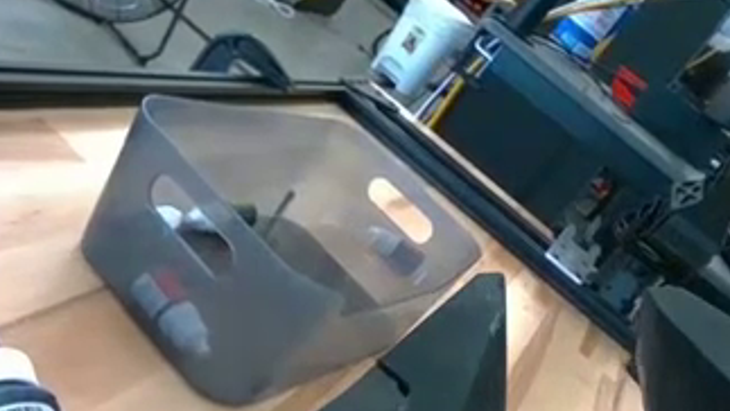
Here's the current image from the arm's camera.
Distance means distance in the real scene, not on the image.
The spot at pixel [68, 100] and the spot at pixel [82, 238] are 13.8 cm apart.
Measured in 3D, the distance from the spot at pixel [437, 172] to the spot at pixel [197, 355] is 49.7 cm.
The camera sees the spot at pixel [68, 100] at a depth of 49.7 cm.
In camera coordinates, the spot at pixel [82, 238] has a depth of 39.5 cm.
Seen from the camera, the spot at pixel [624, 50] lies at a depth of 133.9 cm.
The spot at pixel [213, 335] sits 33.2 cm from the camera.
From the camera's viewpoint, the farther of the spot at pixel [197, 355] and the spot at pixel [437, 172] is the spot at pixel [437, 172].
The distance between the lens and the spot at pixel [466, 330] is 8.4 cm.
